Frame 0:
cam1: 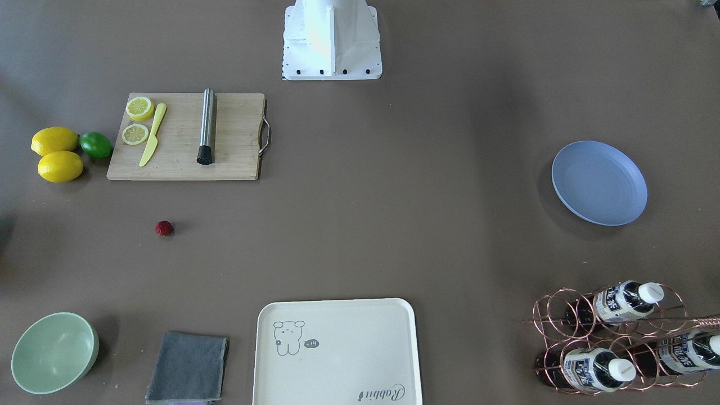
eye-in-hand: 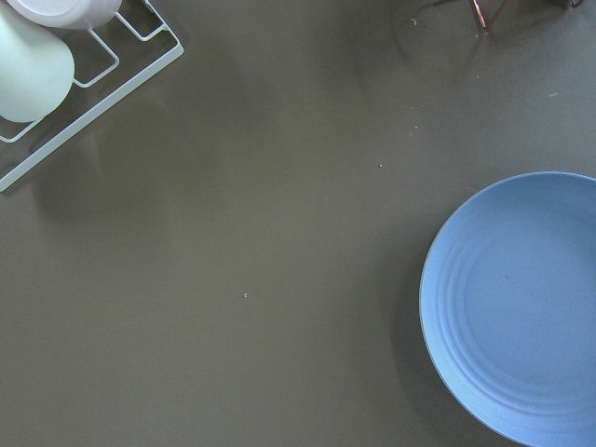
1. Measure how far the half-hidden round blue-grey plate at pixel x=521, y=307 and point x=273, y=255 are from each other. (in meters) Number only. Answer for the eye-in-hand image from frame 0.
0.222
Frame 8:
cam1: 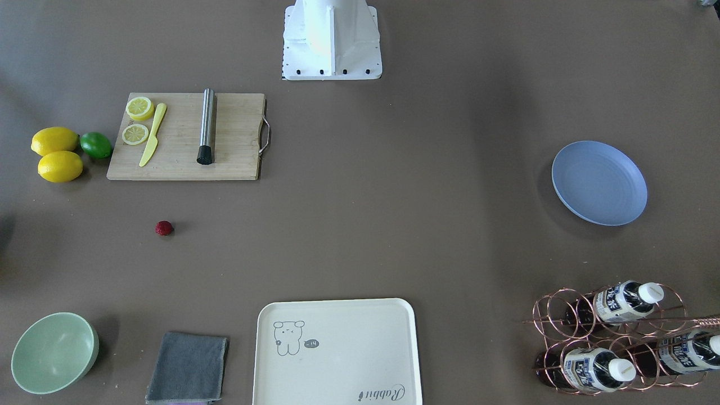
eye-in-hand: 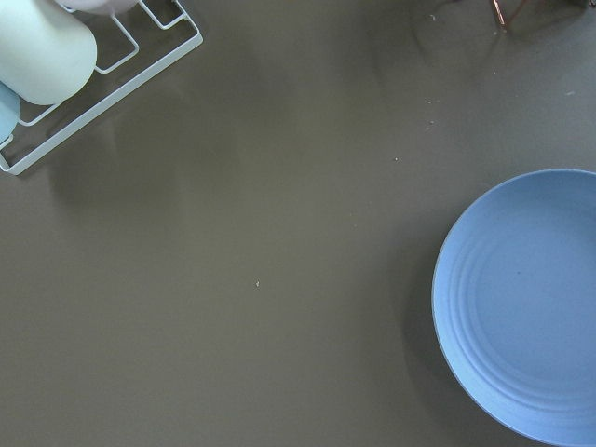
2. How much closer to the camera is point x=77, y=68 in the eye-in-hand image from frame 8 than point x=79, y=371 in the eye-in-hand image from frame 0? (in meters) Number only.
0.061
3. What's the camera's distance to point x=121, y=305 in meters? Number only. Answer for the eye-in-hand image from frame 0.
0.394
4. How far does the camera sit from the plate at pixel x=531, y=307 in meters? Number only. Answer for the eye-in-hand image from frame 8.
0.377
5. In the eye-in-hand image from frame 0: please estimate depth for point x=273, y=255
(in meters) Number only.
0.394
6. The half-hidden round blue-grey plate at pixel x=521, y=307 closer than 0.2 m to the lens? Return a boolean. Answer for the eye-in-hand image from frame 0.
False
